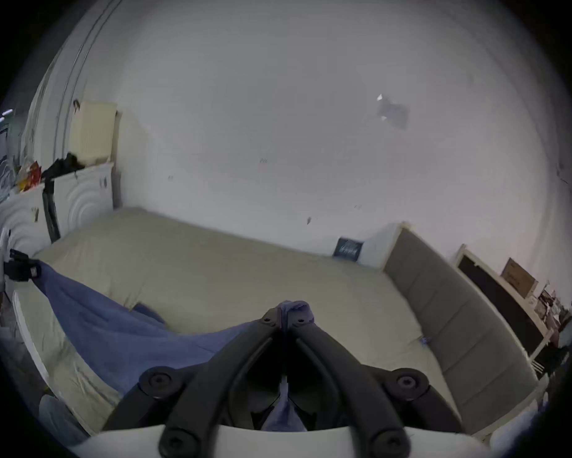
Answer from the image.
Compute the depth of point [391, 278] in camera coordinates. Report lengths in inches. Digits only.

36.2

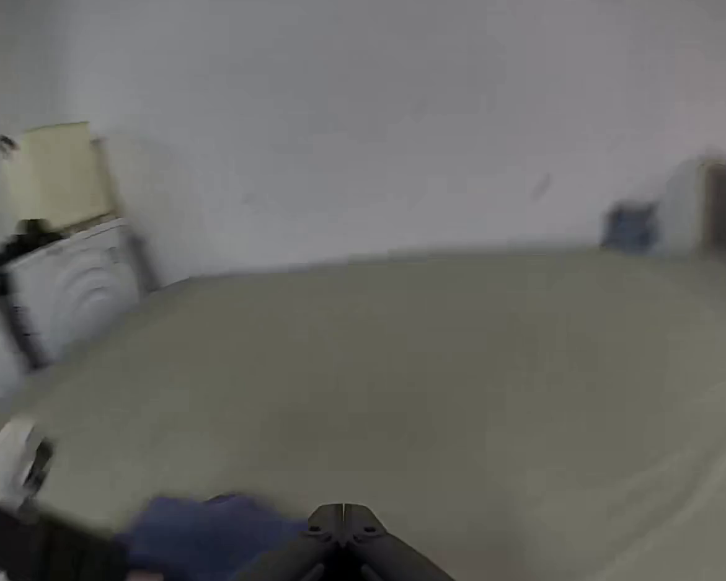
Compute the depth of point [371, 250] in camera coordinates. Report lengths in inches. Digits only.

41.7

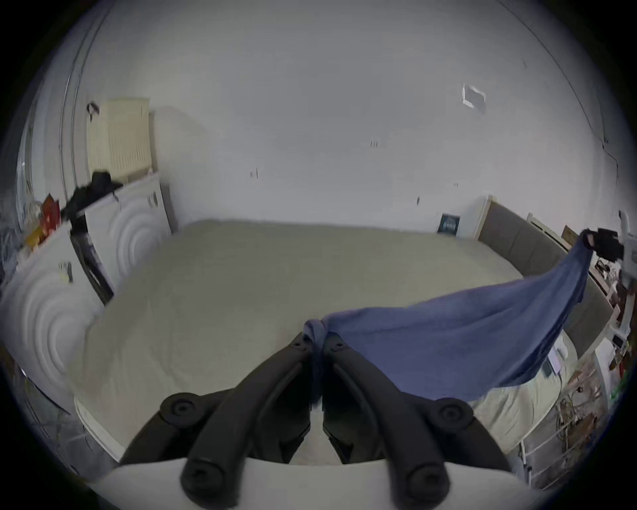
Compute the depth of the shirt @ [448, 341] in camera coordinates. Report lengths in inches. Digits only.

15.5

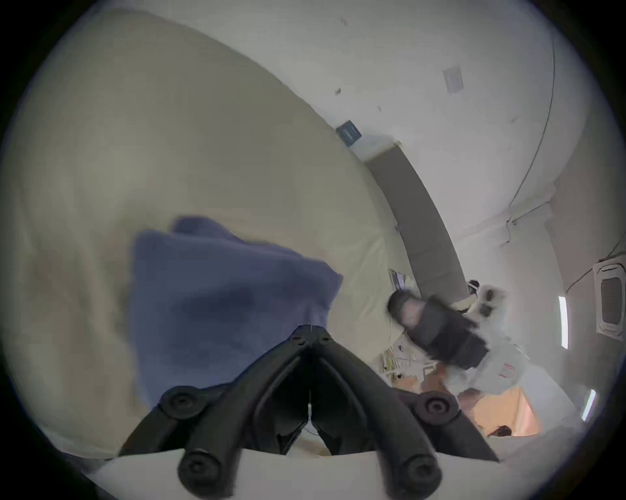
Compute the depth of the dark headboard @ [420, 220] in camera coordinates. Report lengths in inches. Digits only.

38.1

